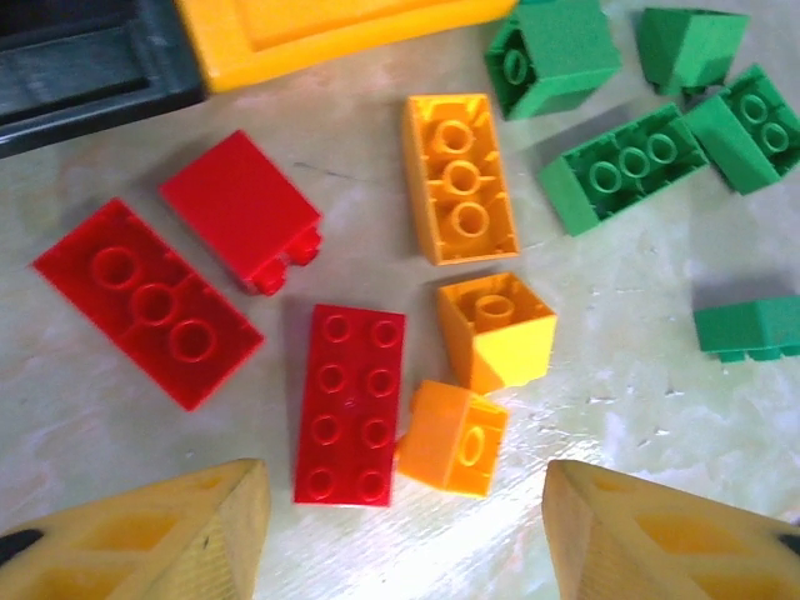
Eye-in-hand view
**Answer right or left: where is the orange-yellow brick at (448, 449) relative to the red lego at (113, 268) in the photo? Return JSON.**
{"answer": "right"}

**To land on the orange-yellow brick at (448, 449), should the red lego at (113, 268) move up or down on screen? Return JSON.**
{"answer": "down"}

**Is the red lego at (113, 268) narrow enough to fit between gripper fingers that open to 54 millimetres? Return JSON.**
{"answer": true}

